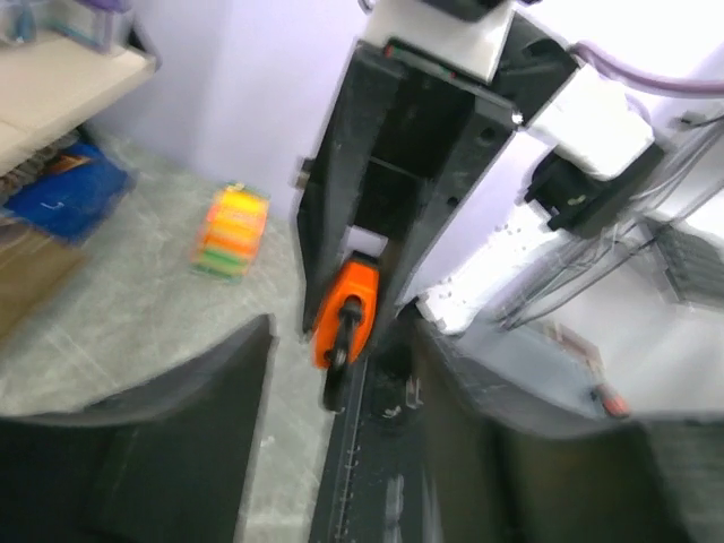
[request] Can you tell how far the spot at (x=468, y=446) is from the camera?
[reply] 3.2 in
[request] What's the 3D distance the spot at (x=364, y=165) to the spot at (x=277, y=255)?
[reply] 23.2 in
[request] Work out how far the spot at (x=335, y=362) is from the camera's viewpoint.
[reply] 6.0 in
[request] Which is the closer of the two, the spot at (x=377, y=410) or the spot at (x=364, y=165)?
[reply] The spot at (x=364, y=165)
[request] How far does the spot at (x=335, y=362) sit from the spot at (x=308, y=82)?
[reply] 26.6 in
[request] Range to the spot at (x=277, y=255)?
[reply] 30.0 in
